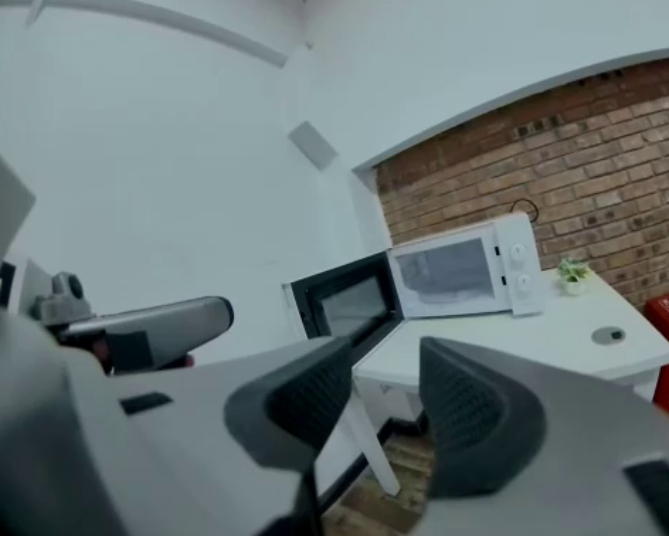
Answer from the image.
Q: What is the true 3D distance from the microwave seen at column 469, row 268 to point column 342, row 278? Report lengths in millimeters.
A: About 539 mm
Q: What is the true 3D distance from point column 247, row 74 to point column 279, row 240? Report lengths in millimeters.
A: About 838 mm
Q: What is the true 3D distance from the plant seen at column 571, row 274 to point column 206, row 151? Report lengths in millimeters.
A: About 1211 mm
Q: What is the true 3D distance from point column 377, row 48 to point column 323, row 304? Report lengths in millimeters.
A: About 1076 mm
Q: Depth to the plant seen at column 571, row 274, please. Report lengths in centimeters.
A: About 34.9 cm
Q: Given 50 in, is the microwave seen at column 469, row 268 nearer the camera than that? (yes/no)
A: Yes
